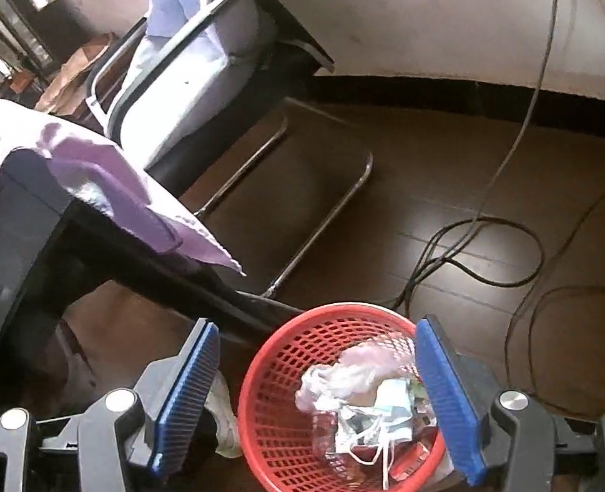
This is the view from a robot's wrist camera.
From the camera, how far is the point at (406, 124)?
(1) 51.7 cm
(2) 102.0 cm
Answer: (2) 102.0 cm
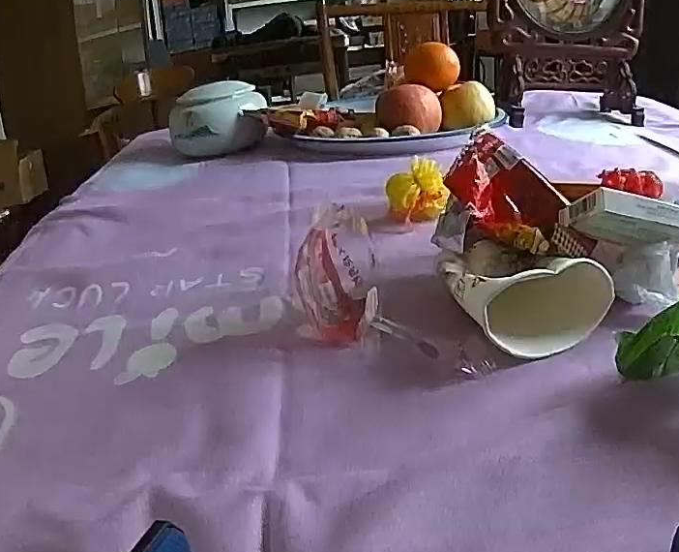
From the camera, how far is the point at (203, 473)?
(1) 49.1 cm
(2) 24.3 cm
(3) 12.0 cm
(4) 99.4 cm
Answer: (2) 24.3 cm
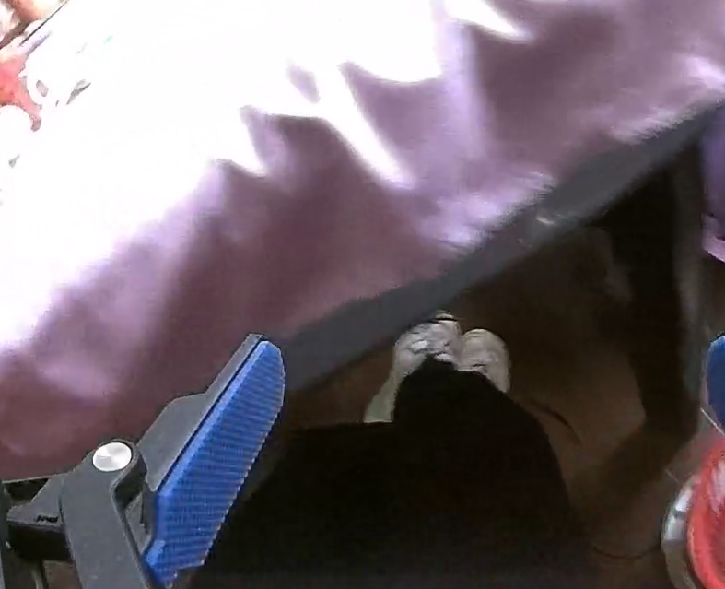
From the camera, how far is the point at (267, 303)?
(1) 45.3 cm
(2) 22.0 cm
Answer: (2) 22.0 cm
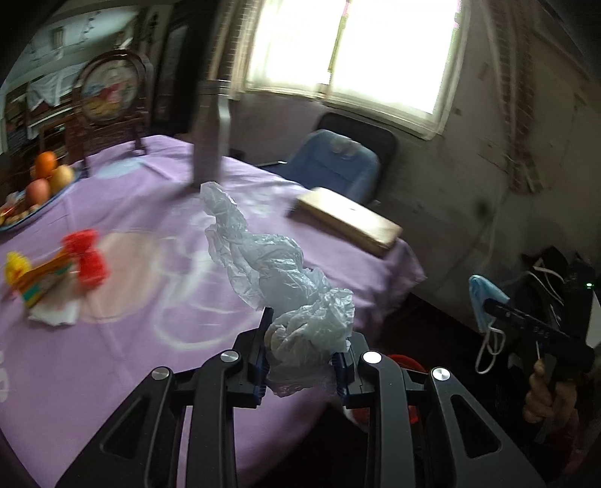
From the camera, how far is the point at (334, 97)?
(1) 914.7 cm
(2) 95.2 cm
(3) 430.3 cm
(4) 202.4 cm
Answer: (2) 95.2 cm
